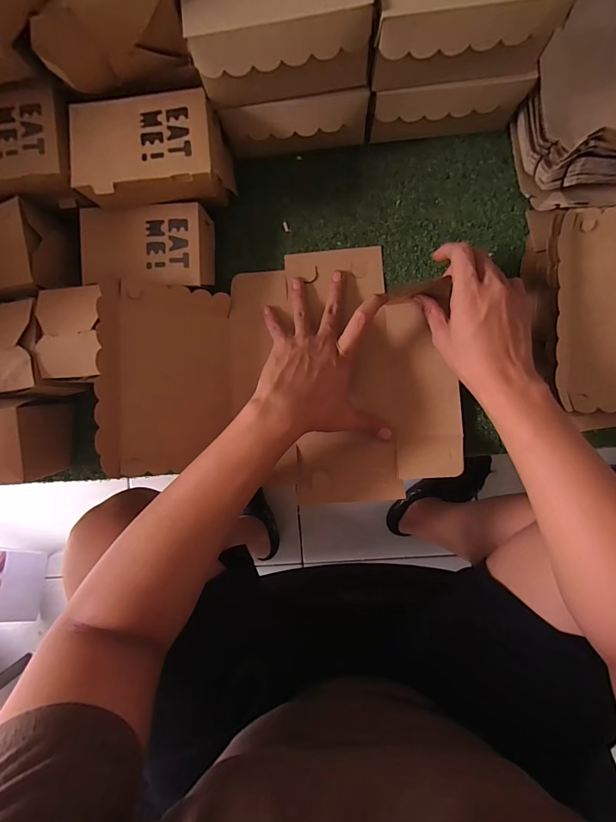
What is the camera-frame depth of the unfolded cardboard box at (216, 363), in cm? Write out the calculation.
Opposite edges: (94, 388), (459, 388)
Actual span parallel to the image plane ≈ 40.3 cm
Apparent span = 459 - 94 = 365 px
Focal length ≈ 380 px
Depth = focal length · actual span / apparent span = 380 · 40.3 / 365 = 42.0 cm
